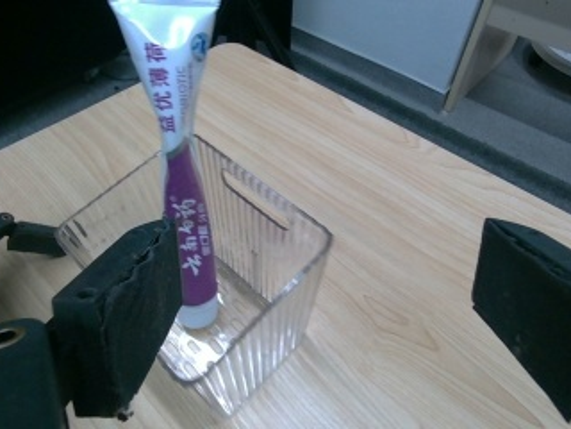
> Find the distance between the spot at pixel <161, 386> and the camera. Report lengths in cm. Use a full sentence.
In this image, the depth of the spot at pixel <161, 386> is roughly 25.7 centimeters.
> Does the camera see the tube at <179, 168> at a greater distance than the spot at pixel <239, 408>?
No
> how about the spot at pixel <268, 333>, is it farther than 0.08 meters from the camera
Yes
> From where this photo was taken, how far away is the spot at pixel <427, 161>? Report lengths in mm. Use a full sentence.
Looking through the camera, the spot at pixel <427, 161> is about 383 millimeters away.
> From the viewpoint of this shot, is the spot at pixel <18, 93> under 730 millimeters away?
No
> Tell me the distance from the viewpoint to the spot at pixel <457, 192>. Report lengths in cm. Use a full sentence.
From the viewpoint of this photo, the spot at pixel <457, 192> is 35.8 centimeters away.
